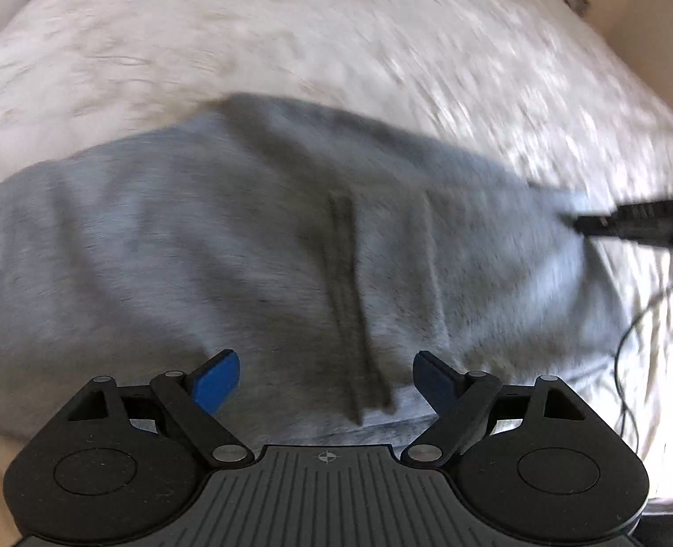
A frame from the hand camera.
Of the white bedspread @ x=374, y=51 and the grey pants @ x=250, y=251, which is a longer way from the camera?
white bedspread
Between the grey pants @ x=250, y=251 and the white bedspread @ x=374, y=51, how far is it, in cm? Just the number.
26.2
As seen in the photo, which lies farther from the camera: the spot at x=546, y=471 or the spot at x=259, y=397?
spot at x=259, y=397
